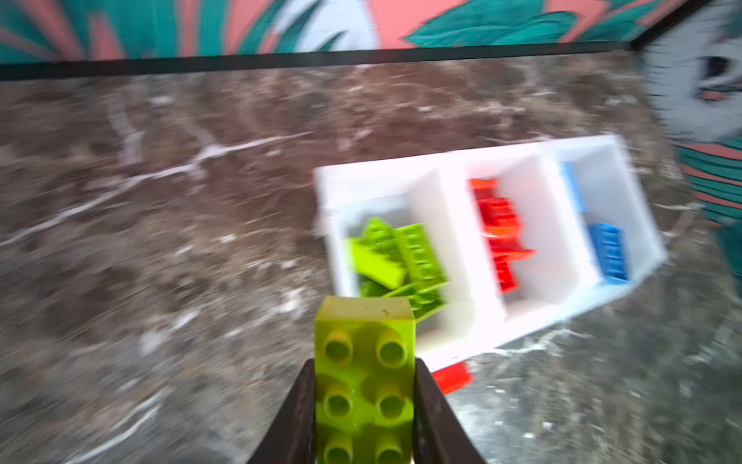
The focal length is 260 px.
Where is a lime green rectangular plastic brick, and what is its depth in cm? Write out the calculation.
Location: (426, 274)
Endpoints: (404, 227), (433, 289)
Span in the image = √((433 − 404)² + (289 − 227)²) = 68 px
Physical span ≈ 6.5 cm
Depth = focal length × physical span ÷ span in the image = 260 × 6.5 ÷ 68 = 24.9 cm
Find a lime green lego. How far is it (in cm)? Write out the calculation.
Location: (364, 329)
Endpoints: (316, 379), (413, 381)
Span in the image = √((413 − 316)² + (381 − 379)²) = 97 px
Physical span ≈ 2.9 cm
Depth = focal length × physical span ÷ span in the image = 260 × 2.9 ÷ 97 = 7.8 cm
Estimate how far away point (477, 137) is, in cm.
35.6
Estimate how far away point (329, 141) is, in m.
0.297
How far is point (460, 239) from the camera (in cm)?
22.5
